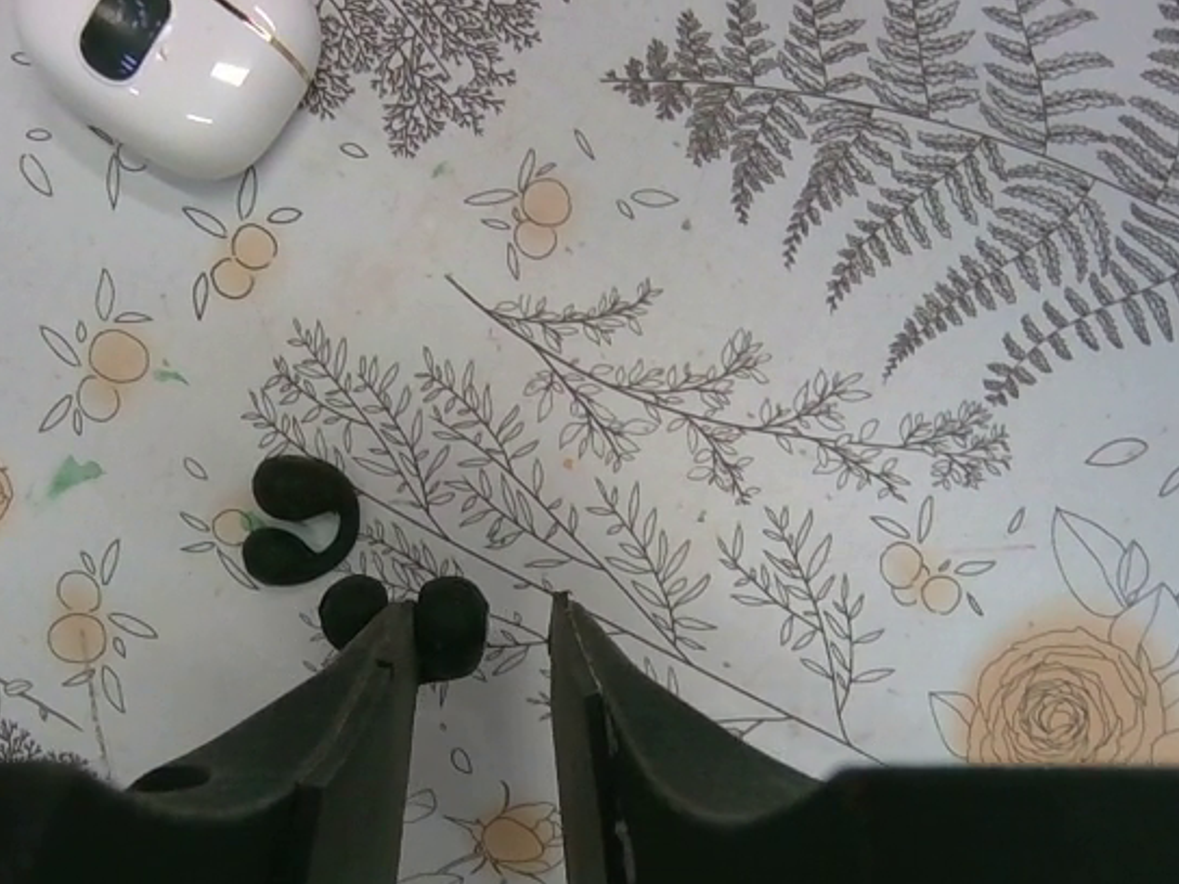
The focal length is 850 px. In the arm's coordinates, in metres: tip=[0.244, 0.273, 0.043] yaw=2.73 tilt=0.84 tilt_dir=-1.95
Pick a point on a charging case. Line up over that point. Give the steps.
Charging case: pixel (193, 70)
Going straight down, the gripper lands at: (489, 598)
Gap right in the image ≈ -0.053 m
Gap up in the image ≈ 0.098 m
Image right, in the arm's axes = (cos(yaw), sin(yaw)) = (cos(2.73), sin(2.73)) = (-0.916, 0.400)
Image up, in the arm's axes = (-sin(yaw), cos(yaw)) = (-0.400, -0.916)
Move = gap right × image right + gap up × image up = -0.053 × (-0.916, 0.400) + 0.098 × (-0.400, -0.916) = (0.009, -0.111) m
New position = tip + move = (0.244, 0.273) + (0.009, -0.111) = (0.253, 0.162) m
Distance to move = √(0.009² + (-0.111)²) = 0.111 m
Lined up already (within 0.02 m)? 0.111 ≥ 0.02, so no
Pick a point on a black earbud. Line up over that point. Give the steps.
Black earbud: pixel (295, 486)
Going straight down, the gripper lands at: (489, 598)
Gap right in the image ≈ -0.040 m
Gap up in the image ≈ 0.023 m
Image right, in the arm's axes = (cos(yaw), sin(yaw)) = (cos(2.73), sin(2.73)) = (-0.916, 0.400)
Image up, in the arm's axes = (-sin(yaw), cos(yaw)) = (-0.400, -0.916)
Move = gap right × image right + gap up × image up = -0.040 × (-0.916, 0.400) + 0.023 × (-0.400, -0.916) = (0.027, -0.037) m
New position = tip + move = (0.244, 0.273) + (0.027, -0.037) = (0.271, 0.236) m
Distance to move = √(0.027² + (-0.037)²) = 0.046 m
Lined up already (within 0.02 m)? 0.046 ≥ 0.02, so no
